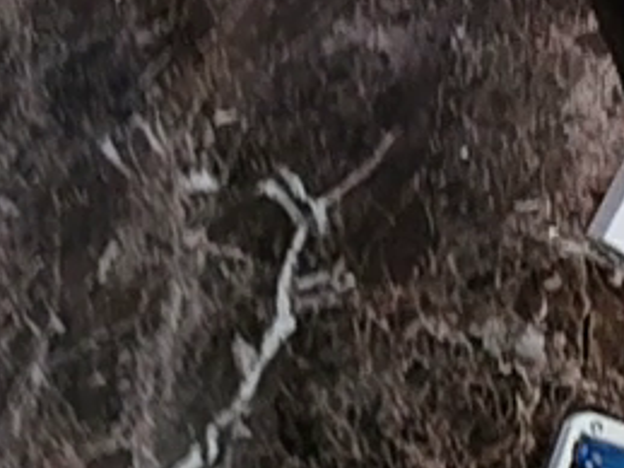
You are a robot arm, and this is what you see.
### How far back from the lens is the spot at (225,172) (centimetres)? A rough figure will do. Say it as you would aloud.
Thirty-two centimetres.

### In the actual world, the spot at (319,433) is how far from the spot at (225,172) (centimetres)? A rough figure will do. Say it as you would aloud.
Eleven centimetres.

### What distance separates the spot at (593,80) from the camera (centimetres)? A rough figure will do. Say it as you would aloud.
Thirty-one centimetres.

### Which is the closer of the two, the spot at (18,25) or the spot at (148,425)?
The spot at (148,425).

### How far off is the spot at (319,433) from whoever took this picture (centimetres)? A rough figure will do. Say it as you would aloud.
Twenty-six centimetres.

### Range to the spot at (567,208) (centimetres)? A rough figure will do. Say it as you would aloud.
Twenty-nine centimetres.

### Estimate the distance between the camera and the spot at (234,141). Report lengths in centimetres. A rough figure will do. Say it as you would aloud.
Thirty-two centimetres.

